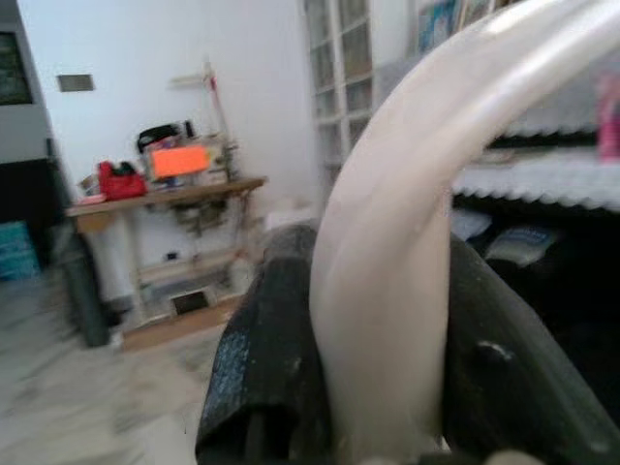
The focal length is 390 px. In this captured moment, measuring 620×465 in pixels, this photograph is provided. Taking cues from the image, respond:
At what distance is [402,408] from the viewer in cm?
6.3

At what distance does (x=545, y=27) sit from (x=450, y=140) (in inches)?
0.96

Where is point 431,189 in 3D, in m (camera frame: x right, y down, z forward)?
(0.025, -0.008, 0.082)

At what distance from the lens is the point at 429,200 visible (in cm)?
8.3

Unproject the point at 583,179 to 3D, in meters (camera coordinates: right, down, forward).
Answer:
(0.681, -0.119, 0.980)

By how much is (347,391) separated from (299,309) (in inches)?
0.61

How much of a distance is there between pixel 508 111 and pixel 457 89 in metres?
0.011

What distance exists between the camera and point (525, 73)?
0.237 ft

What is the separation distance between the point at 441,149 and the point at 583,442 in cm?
6.5

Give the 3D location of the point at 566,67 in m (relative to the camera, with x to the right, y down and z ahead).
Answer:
(0.047, -0.030, 0.073)

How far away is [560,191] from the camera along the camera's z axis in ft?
3.371

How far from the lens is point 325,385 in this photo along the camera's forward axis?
0.205 feet

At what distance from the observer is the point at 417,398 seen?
64mm

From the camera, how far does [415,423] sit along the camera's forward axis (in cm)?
6.4

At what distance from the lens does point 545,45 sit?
70 millimetres

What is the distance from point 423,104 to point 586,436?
0.073 m

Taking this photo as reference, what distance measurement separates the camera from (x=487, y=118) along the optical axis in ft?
0.252
